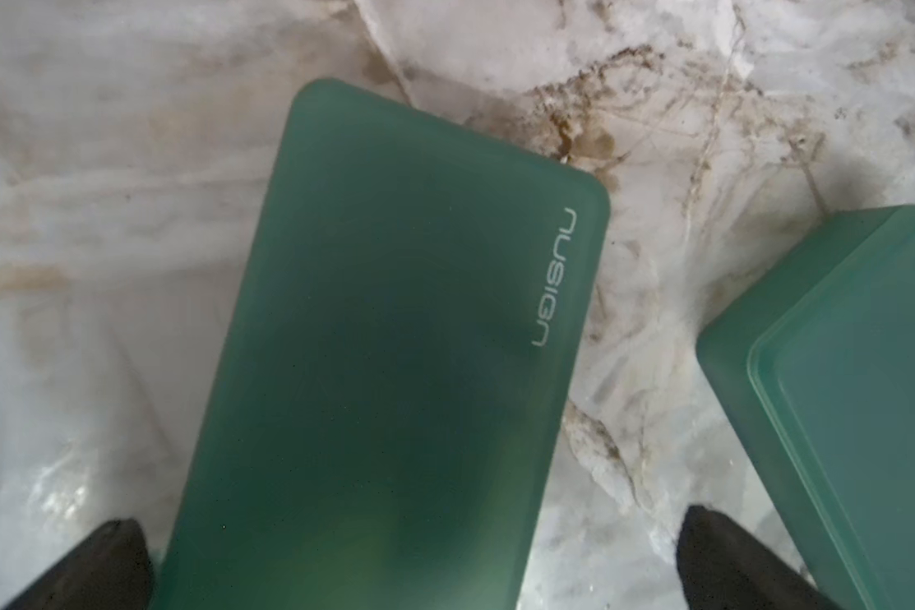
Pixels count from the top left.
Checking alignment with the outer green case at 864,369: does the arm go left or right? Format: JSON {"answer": "right"}
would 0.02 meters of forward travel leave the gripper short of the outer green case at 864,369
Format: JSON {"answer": true}
